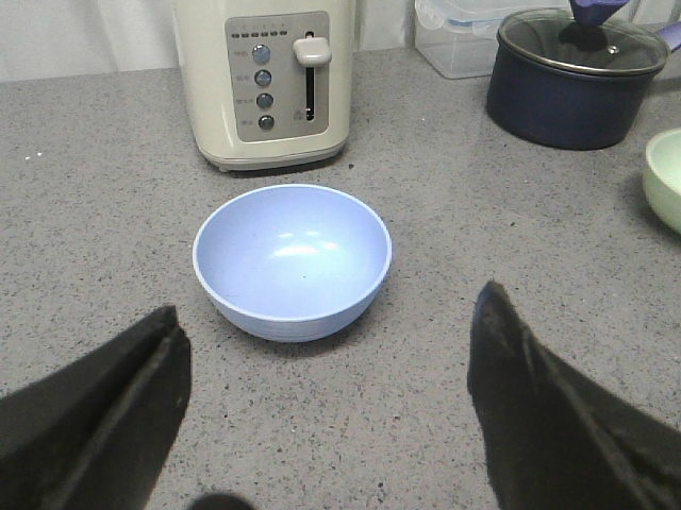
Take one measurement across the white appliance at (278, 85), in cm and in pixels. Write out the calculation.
Physical size ≈ 14.5 cm
Edge pixels: (184, 85), (350, 85)
Apparent size = 350 - 184 = 166 px
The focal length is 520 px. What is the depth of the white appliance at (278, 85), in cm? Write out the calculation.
Depth = focal length * physical size / apparent size = 520 * 14.5 / 166 = 45.4 cm
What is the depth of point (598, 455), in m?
0.070
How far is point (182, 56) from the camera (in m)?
0.459
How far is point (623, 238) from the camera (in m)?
0.447
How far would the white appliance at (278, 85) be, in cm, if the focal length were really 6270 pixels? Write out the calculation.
Depth = focal length * physical size / apparent size = 6270 * 14.5 / 166 = 547.7 cm
